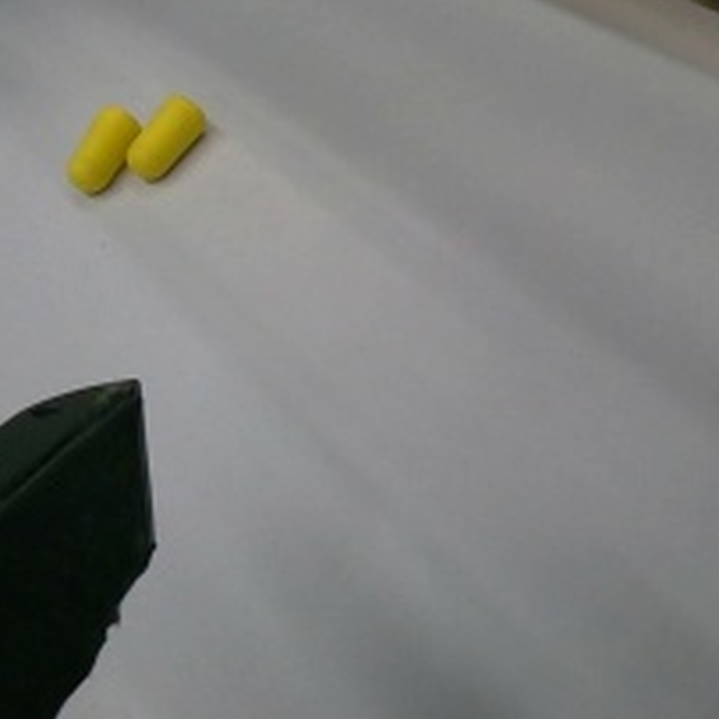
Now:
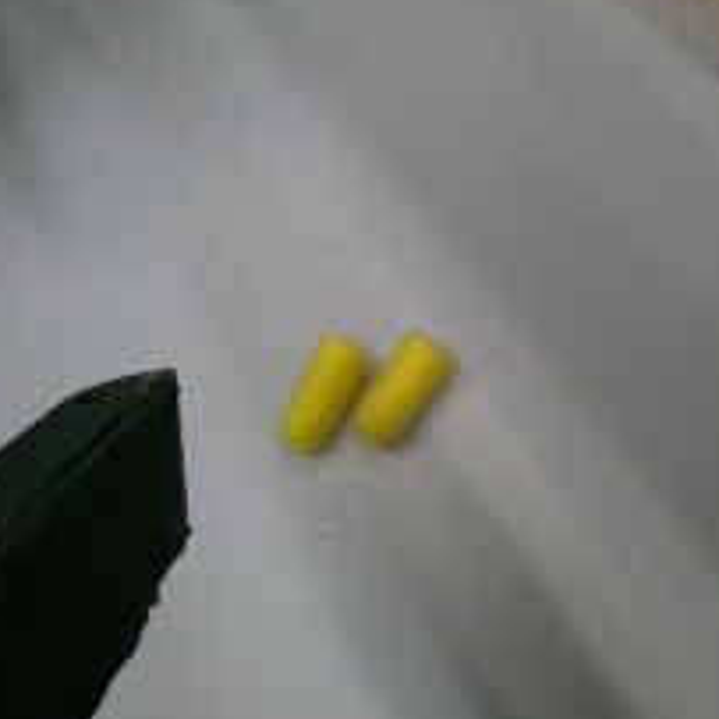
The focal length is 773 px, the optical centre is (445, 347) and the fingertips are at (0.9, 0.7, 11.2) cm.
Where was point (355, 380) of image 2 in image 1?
[129, 134]
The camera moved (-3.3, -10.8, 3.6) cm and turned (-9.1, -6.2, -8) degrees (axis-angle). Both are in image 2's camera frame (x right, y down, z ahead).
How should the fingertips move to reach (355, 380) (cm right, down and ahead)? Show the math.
Same point in image 1: (129, 134)
Lens distortion: small
Corrected for the turn = (129, 134) rotated by (9.1, 6.2, 8) degrees = (248, -33)
Shift in y = -33 - 380 = -413 px
Pixels from centre = -33 - 347 = -380 px
Depth = (focal length · move down - pixels from centre · move ahead) / shift = (773 · (-10.8) - (-380) · 3.6) / (-413) = (-8348.4 - (-1368)) / (-413) = -6980.4 / (-413) = 16.9 cm
Right of the camera = (x - centre x) · depth / focal length = (355 - 445) · 16.9 / 773 = -2.0 cm
Down from the camera = (y - centre y) · depth / focal length = (380 - 347) · 16.9 / 773 = 0.7 cm
Offset = (right, down, depth) - fingertips = (-2.0, 0.7, 16.9) - (0.9, 0.7, 11.2) = (-2.9, 0.0, 5.7) cm
Between the fingers? no
